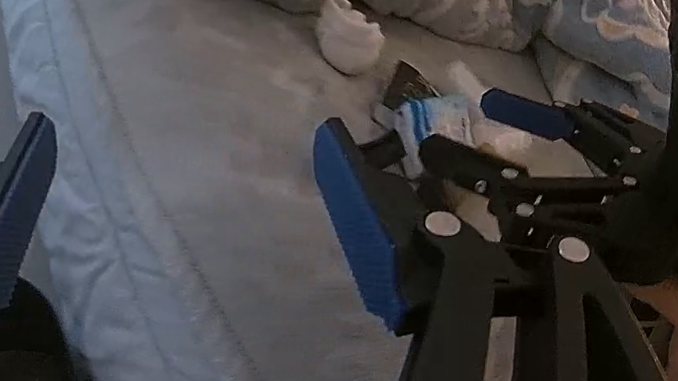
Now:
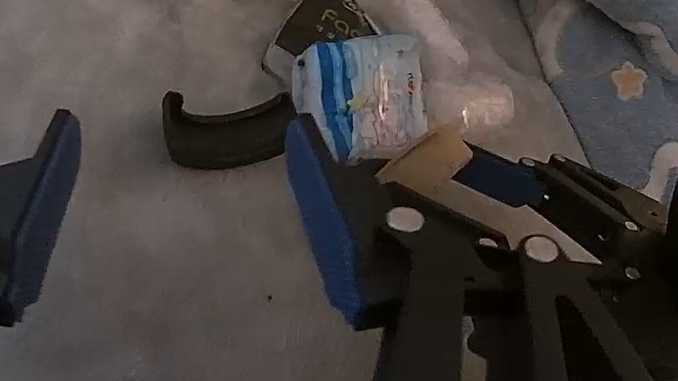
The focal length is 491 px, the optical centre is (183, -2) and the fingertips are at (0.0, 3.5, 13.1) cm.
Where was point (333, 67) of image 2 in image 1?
[419, 114]
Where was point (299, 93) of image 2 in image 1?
[401, 130]
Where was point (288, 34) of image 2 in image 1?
[387, 99]
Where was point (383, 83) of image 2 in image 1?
[447, 122]
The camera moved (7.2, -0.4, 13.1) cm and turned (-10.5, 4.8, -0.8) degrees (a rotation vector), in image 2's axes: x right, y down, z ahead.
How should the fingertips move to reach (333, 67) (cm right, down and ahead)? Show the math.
In image 1: (419, 114)
Lens distortion: too large to triangulate
Depth ≈ 18.3 cm
Right of the camera ≈ 5.8 cm
Down from the camera ≈ 2.7 cm
From the fingertips = (right, down, depth) - fingertips = (5.8, 2.7, 18.3) - (0.0, 3.5, 13.1) = (5.8, -0.8, 5.2) cm
Between the fingers? no
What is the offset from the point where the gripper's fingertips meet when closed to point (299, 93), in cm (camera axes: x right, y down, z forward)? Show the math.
In image 1: (401, 130)
Lens distortion: too large to triangulate
Depth ≈ 18.6 cm
Right of the camera = (x - centre x) * depth / focal length = (299 - 183) * 18.6 / 491 = 4.4 cm
Down from the camera = (y - centre y) * depth / focal length = (93 - (-2)) * 18.6 / 491 = 3.6 cm
From the fingertips = (right, down, depth) - fingertips = (4.4, 3.6, 18.6) - (0.0, 3.5, 13.1) = (4.4, 0.1, 5.5) cm
Between the fingers? no
